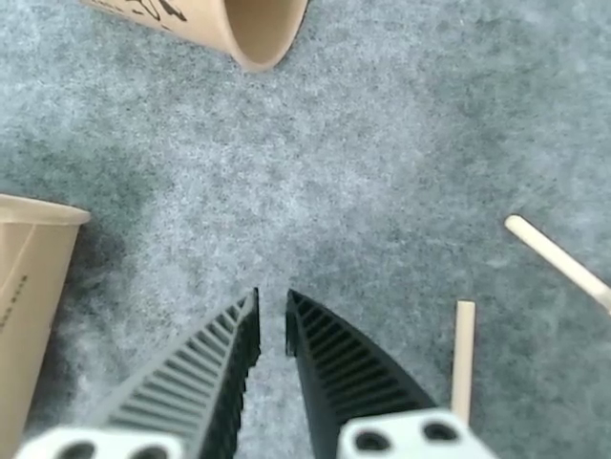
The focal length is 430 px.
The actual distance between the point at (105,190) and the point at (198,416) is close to 11.0 cm.
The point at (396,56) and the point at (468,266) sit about 8.0 cm from each other.
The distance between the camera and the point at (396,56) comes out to 15.9 cm.
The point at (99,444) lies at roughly 6.9 cm from the camera.
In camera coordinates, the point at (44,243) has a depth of 12.2 cm.
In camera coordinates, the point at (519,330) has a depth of 14.6 cm.
